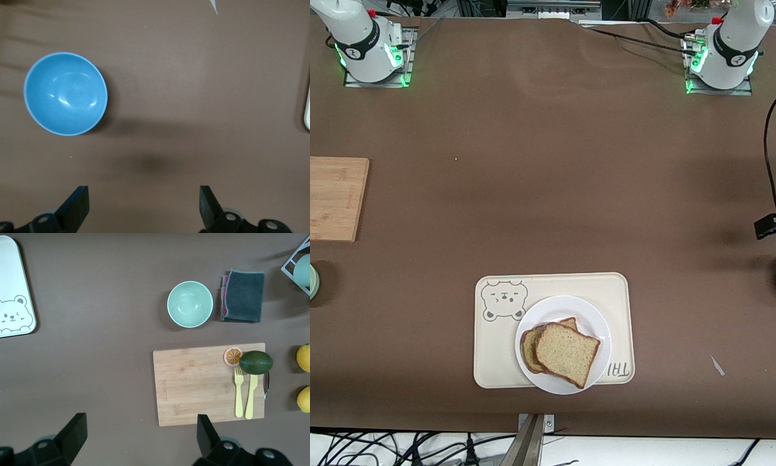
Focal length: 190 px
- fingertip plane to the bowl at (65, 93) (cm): 18.4
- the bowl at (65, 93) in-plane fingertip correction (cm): left: 15.5, up: 9.1
